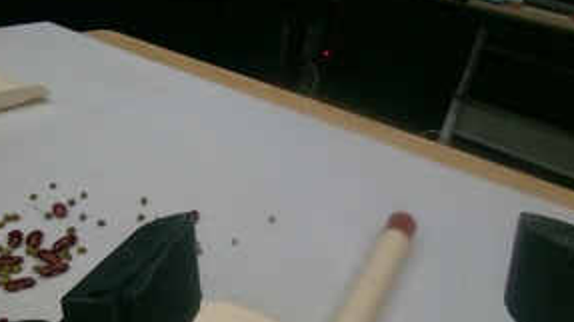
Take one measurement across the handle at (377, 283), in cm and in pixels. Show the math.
True size ≈ 2.0 cm
Opposite edges: (360, 274), (389, 289)
Size in pixels = √((389 − 360)² + (289 − 274)²) = 33 px
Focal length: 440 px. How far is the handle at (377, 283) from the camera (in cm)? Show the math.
Distance from the camera = focal length × true size / size in pixels = 440 × 2.0 / 33 = 26.7 cm
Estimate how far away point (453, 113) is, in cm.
164.7
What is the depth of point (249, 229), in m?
0.313
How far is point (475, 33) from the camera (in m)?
1.527
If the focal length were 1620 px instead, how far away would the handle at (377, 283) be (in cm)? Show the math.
Distance from the camera = focal length × true size / size in pixels = 1620 × 2.0 / 33 = 98.2 cm
